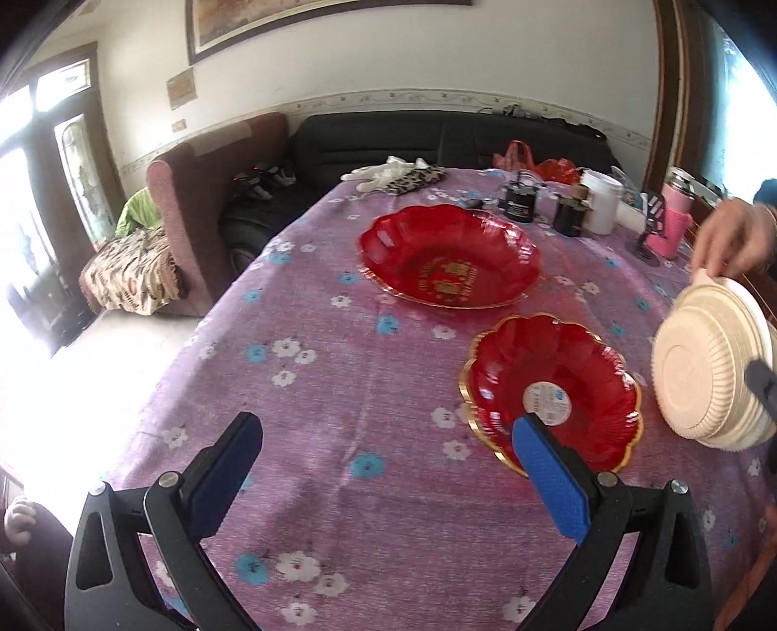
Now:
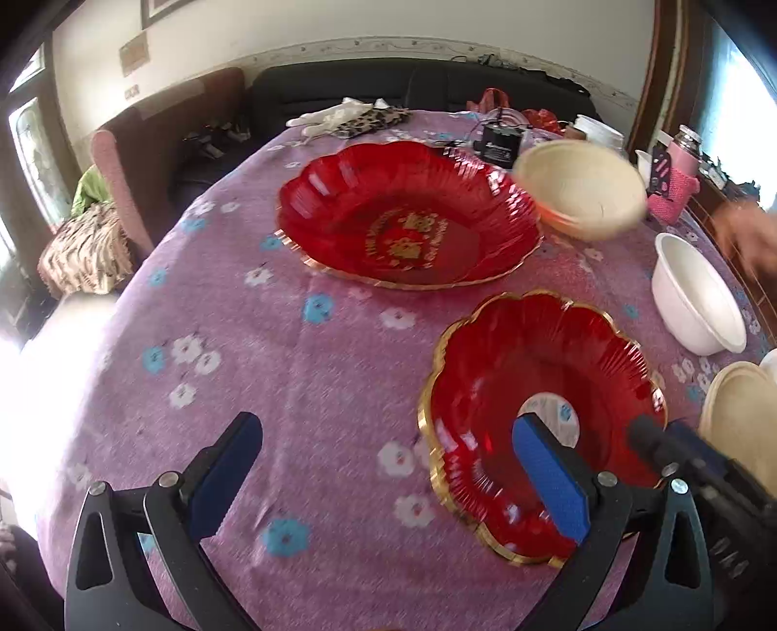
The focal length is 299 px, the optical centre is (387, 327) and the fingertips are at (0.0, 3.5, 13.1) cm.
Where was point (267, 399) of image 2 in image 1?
[354, 380]
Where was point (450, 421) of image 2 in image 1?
[480, 391]
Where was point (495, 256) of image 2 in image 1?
[510, 290]
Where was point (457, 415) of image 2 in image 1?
[485, 389]
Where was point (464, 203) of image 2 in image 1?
[489, 254]
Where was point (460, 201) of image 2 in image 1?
[486, 252]
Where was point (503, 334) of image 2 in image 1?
[515, 341]
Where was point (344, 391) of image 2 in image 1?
[408, 376]
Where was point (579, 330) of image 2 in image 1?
[570, 340]
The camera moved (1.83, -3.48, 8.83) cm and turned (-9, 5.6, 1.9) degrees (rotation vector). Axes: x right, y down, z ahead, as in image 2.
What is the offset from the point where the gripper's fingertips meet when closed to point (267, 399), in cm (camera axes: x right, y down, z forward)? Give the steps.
Match in image 1: (354, 380)
Lens distortion: small
Corrected for the turn = (354, 380) rotated by (9, -5.6, -1.9) degrees = (326, 334)
Disparity in y = 334 − 399 = -65 px
Pixels from centre = 334 − 327 = 7 px
Depth = (focal length × move down − pixels from centre × move ahead) / disparity = (299 × (-3.48) − 7 × 8.83) / (-65) = (-1040.52 − 61.81) / (-65) = -1102.33 / (-65) = 17.0 cm
Right of the camera ≈ -7.4 cm
Down from the camera ≈ 4.4 cm
From the fingertips = (right, down, depth) − fingertips = (-7.4, 4.4, 17.0) − (0.0, 3.5, 13.1) = (-7.4, 0.9, 3.9) cm
Between the fingers? no
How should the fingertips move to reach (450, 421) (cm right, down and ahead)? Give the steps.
Match in image 1: (480, 391)
Lens distortion: small
Corrected for the turn = (480, 391) rotated by (9, -5.6, -1.9) degrees = (448, 340)
Disparity in y = 340 − 421 = -81 px
Pixels from centre = 340 − 327 = 13 px
Depth = (focal length × move down − pixels from centre × move ahead) / disparity = (299 × (-3.48) − 13 × 8.83) / (-81) = (-1040.52 − 114.79) / (-81) = -1155.31 / (-81) = 14.3 cm
Right of the camera ≈ 3.1 cm
Down from the camera ≈ 4.7 cm
From the fingertips = (right, down, depth) − fingertips = (3.1, 4.7, 14.3) − (0.0, 3.5, 13.1) = (3.1, 1.2, 1.2) cm
Between the fingers? maybe
